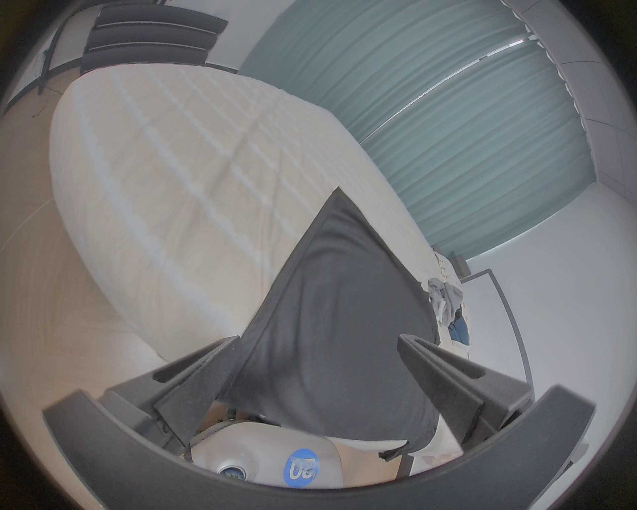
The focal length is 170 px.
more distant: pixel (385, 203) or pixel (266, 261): Pixel (385, 203).
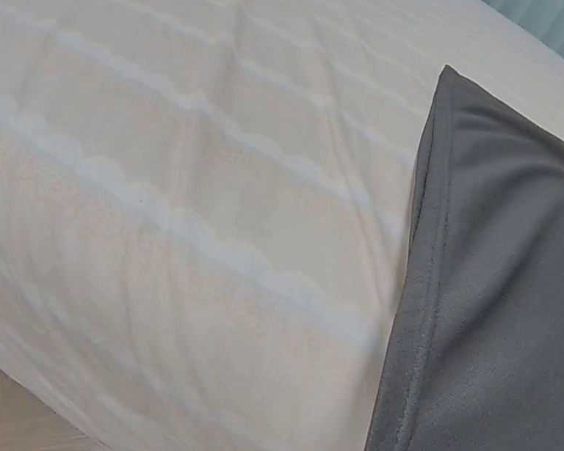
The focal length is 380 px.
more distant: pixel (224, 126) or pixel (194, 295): Pixel (224, 126).
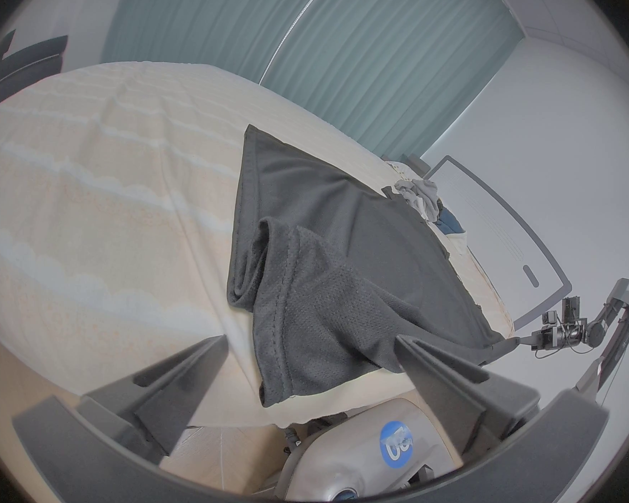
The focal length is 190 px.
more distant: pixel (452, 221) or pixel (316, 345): Pixel (452, 221).
